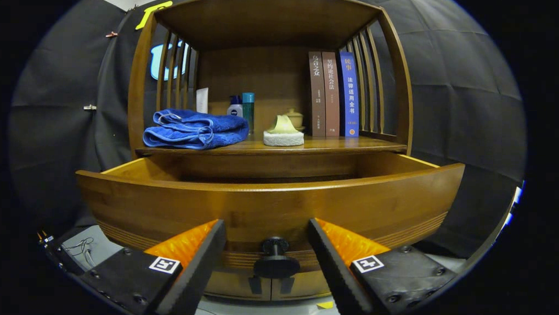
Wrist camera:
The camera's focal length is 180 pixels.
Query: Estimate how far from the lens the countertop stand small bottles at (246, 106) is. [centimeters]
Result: 51.8 centimeters
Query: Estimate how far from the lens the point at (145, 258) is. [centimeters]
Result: 5.9 centimeters
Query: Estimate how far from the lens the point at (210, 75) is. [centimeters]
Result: 55.9 centimeters
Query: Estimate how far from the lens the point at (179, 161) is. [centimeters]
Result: 39.5 centimeters
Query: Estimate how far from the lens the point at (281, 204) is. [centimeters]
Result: 15.0 centimeters
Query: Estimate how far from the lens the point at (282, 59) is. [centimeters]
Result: 55.7 centimeters
